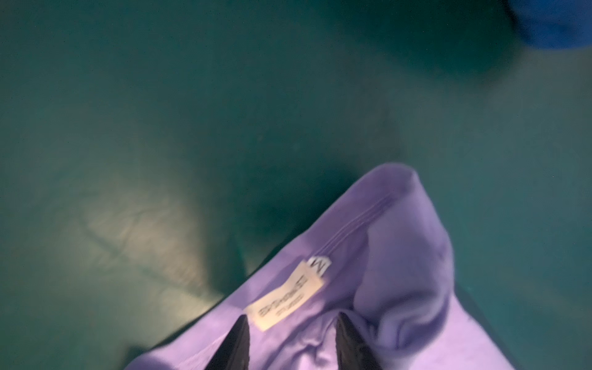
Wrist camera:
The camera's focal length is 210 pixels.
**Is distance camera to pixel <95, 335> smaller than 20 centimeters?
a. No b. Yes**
b. Yes

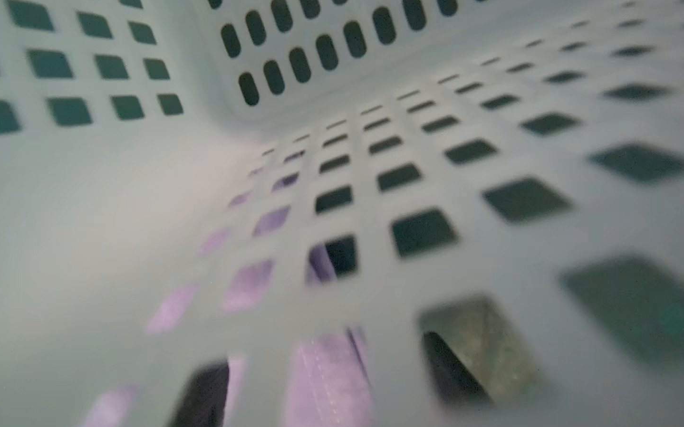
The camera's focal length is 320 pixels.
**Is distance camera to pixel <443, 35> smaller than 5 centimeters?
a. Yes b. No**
b. No

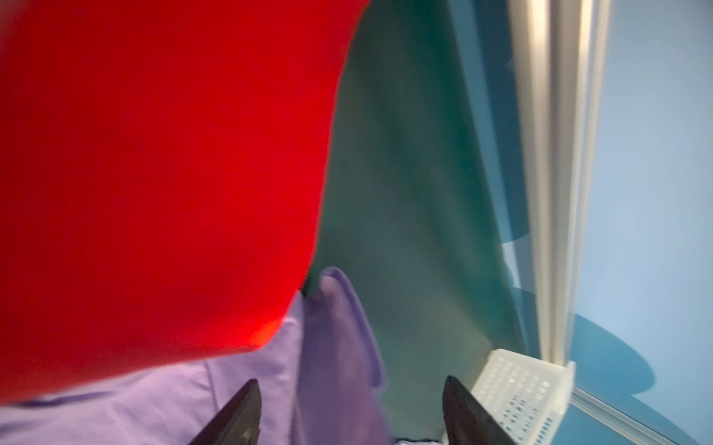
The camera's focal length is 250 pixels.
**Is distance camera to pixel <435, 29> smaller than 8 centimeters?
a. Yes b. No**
b. No

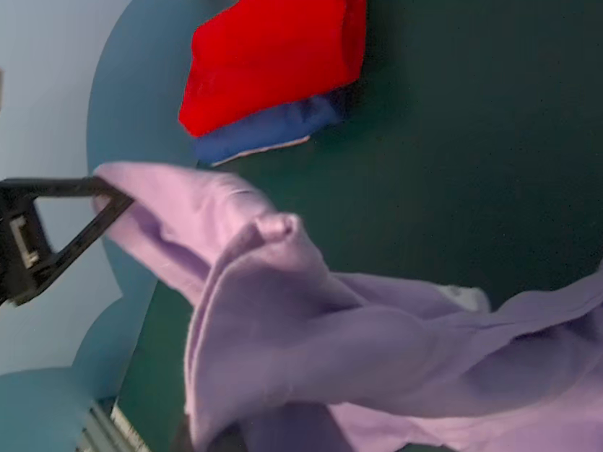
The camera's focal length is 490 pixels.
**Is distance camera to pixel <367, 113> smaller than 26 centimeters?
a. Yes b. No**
b. No

